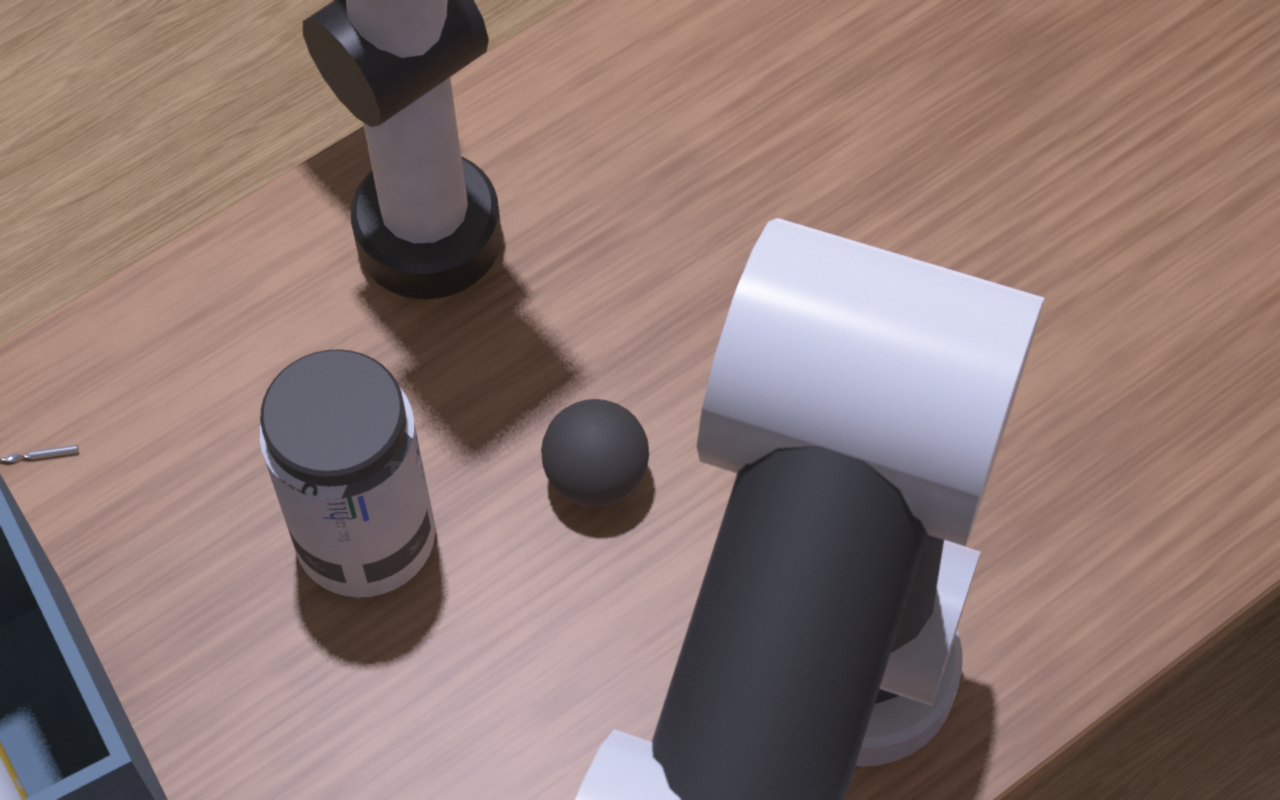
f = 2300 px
The camera depth at the ball at (595,452) is 1.177m.
The surface at (372,539) has a depth from the camera of 1.136m.
Straight-line distance, the jar at (348,472) to the ball at (595,452): 0.153m.
The distance between the camera and the jar at (348,472) comes out to 1.076m.
